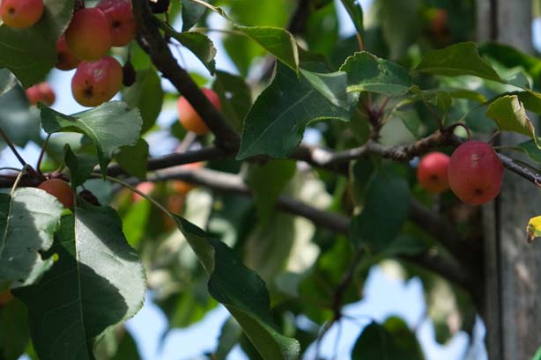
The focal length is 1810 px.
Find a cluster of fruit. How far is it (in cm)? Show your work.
Position in the image: (463, 172)
Edges: (417, 171), (502, 173)
Size in the image = √((502 - 417)² + (173 - 171)²) = 85 px
Actual size ≈ 3.0 cm
Depth = focal length · actual size / size in the image = 1810 · 3.0 / 85 = 63.9 cm
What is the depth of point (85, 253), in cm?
62.3
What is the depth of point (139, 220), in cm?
98.2
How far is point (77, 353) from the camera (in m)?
0.602
